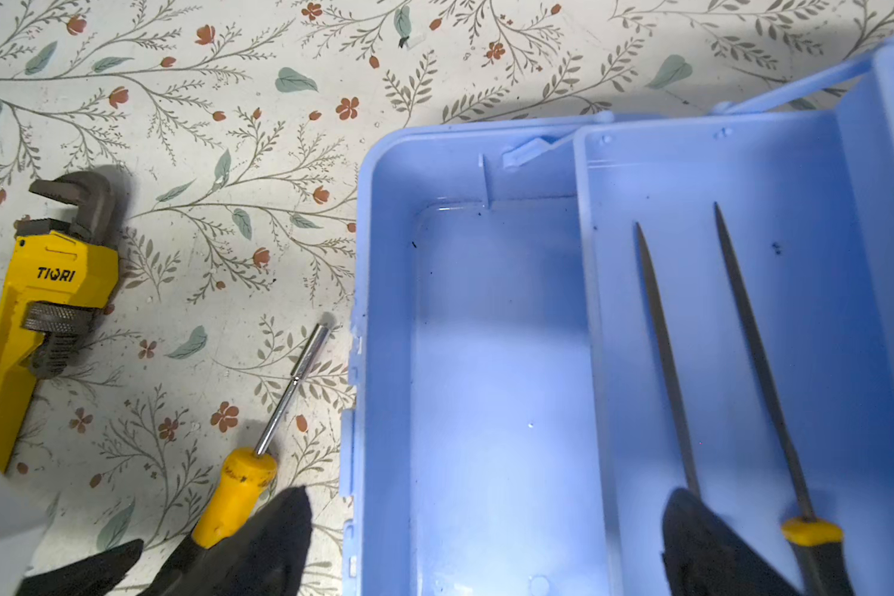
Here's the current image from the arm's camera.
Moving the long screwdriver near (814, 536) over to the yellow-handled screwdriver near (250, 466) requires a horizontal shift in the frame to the left.
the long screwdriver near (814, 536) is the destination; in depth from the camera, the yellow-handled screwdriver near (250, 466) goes closer
